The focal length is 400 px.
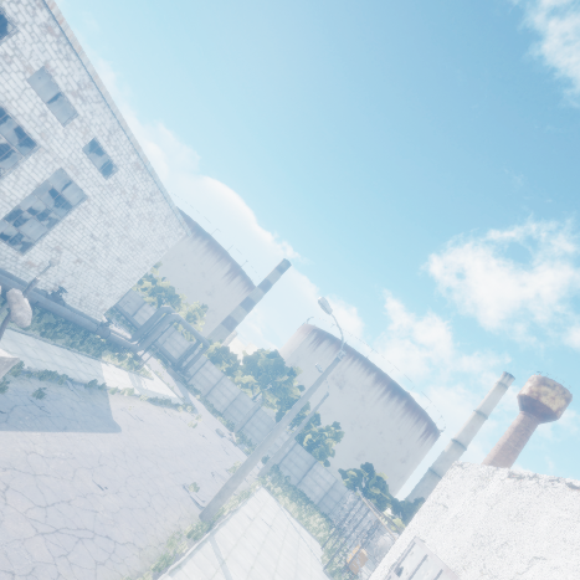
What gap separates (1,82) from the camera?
17.0 meters

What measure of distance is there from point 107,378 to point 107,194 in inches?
459

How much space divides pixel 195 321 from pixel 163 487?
38.4 metres

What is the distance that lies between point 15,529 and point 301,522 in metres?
25.8

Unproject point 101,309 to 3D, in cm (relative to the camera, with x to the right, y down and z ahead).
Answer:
(-1556, 172, 3197)

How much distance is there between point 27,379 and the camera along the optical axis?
13.9 m

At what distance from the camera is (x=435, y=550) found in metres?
10.2

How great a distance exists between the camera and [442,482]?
1326 cm

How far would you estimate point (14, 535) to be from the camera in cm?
743

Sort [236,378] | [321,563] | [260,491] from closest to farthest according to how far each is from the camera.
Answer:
[321,563] < [260,491] < [236,378]

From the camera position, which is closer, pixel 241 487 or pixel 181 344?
pixel 241 487

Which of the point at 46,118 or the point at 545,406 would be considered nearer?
the point at 46,118

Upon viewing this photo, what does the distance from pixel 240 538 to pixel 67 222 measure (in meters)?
20.2

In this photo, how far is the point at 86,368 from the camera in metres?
20.5

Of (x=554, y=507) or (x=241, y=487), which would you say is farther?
(x=241, y=487)

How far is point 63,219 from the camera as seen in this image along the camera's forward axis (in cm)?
2381

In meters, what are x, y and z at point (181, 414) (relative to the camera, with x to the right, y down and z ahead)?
(-8.30, 9.54, 29.57)

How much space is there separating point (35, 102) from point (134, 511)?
60.5 feet

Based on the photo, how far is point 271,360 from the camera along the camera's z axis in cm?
4802

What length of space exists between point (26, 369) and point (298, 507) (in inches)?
1076

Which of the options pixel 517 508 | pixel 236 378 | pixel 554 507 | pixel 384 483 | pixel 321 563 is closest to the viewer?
pixel 554 507

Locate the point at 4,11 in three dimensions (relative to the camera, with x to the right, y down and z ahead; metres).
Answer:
(-11.34, -10.94, 15.76)

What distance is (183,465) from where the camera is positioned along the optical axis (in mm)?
19355
